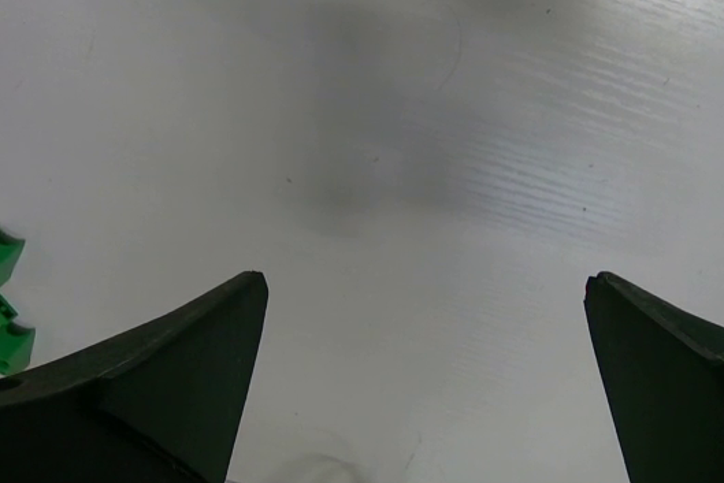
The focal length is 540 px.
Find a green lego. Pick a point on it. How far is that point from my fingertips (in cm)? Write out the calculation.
Where the fingertips would meet: at (424, 282), depth ~ 14.9 cm
Green lego: at (3, 248), depth ~ 26.5 cm
Forward = object depth - fingertip depth = 26.5 - 14.9 = 11.6 cm
Right of the fingertips ~ -21.2 cm
Down from the fingertips ~ 0.1 cm
Total distance = sqrt(forward**2 + right**2 + down**2) = sqrt(11.6**2 + (-21.2)**2 + 0.1**2) = 24.2 cm
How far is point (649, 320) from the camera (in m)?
0.11
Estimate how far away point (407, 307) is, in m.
0.27
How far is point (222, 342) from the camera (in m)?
0.12
